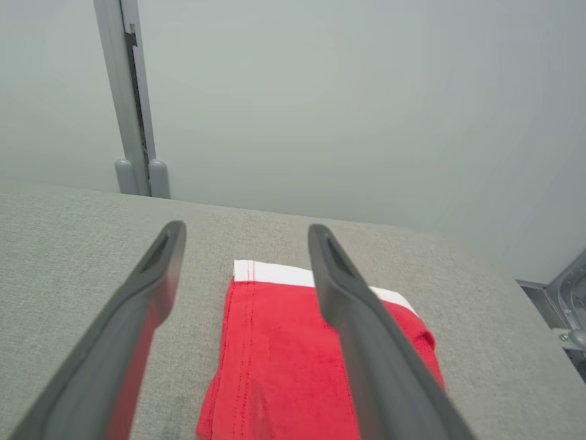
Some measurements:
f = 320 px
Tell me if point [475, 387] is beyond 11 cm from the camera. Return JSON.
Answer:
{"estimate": true}
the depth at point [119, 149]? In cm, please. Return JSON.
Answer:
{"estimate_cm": 60.1}
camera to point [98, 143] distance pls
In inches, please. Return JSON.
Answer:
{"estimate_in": 23.2}
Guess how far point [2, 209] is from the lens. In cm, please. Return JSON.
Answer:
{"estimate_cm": 30.0}
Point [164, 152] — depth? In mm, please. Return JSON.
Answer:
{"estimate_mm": 621}
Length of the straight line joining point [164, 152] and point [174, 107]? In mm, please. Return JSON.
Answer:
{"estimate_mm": 104}
